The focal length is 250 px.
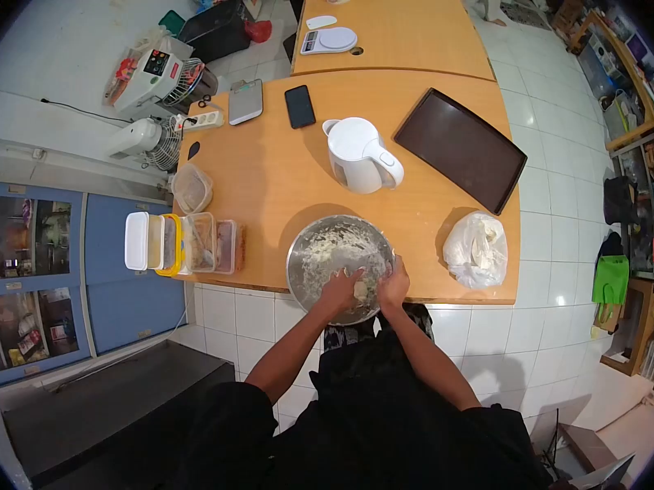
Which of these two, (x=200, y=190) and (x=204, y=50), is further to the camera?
(x=204, y=50)

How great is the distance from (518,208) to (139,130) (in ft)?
5.348

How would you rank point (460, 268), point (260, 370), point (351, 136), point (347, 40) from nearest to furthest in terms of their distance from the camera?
point (260, 370), point (351, 136), point (460, 268), point (347, 40)

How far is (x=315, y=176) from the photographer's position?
2.359 feet

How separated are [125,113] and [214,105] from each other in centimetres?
90.4

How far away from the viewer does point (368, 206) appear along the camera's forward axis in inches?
26.86

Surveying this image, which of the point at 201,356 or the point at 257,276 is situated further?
the point at 201,356

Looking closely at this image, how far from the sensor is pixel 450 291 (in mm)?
621

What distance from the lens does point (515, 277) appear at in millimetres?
579

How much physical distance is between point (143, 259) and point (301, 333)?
0.448 m

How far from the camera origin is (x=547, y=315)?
1096mm

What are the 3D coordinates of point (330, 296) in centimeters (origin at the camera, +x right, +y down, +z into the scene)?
(0.9, 11.3, 54.3)

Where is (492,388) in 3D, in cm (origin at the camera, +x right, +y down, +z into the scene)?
(109.6, 92.7, 118.0)

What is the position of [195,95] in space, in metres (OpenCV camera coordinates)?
(-0.804, -0.936, 1.203)

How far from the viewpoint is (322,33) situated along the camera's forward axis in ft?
2.216

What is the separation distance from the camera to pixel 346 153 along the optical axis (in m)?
0.483

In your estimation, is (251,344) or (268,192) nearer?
(268,192)

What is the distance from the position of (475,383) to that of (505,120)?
1.478 m

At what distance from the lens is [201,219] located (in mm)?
679

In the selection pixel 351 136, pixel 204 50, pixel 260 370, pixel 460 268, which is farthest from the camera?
pixel 204 50

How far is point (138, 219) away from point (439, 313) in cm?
145.9

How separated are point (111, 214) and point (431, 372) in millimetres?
1886

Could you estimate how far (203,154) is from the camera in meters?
0.794
